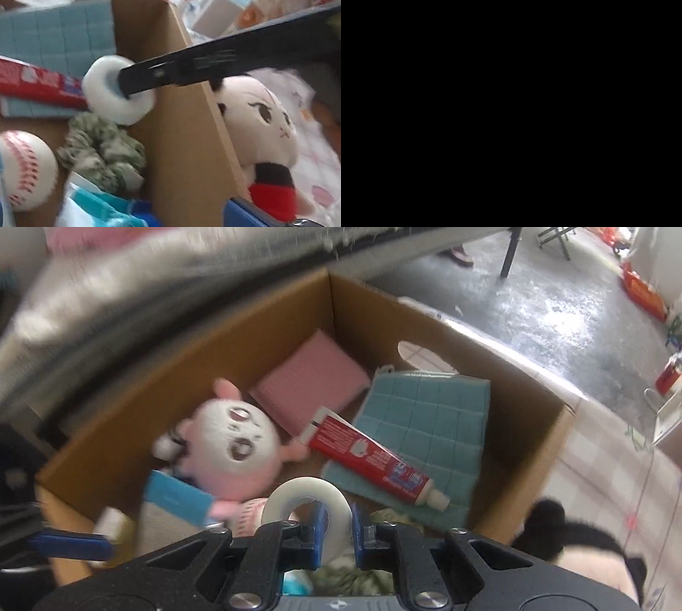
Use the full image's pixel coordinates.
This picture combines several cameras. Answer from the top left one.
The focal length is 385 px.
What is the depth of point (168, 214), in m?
0.29
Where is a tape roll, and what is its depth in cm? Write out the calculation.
Location: (113, 93)
Endpoints: (94, 62), (137, 121)
Size in pixels = sqrt((137 - 94)^2 + (121 - 62)^2) = 73 px
Actual size: about 4.6 cm
Distance from the camera = focal length * actual size / size in pixels = 385 * 4.6 / 73 = 24.3 cm
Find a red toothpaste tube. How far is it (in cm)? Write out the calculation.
Location: (31, 80)
Endpoints: (28, 100), (37, 67)
Size in pixels = sqrt((37 - 28)^2 + (100 - 67)^2) = 34 px
Actual size: about 3.2 cm
Distance from the camera = focal length * actual size / size in pixels = 385 * 3.2 / 34 = 36.2 cm
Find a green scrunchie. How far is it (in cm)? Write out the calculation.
Location: (103, 152)
Endpoints: (68, 132), (144, 178)
Size in pixels = sqrt((144 - 68)^2 + (178 - 132)^2) = 89 px
Actual size: about 7.8 cm
Distance from the camera = focal length * actual size / size in pixels = 385 * 7.8 / 89 = 33.7 cm
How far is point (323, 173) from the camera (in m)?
0.57
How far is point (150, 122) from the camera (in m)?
0.37
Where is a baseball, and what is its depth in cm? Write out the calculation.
Location: (28, 177)
Endpoints: (22, 130), (38, 207)
Size in pixels = sqrt((38 - 22)^2 + (207 - 130)^2) = 79 px
Actual size: about 5.3 cm
Distance from the camera = focal length * actual size / size in pixels = 385 * 5.3 / 79 = 25.8 cm
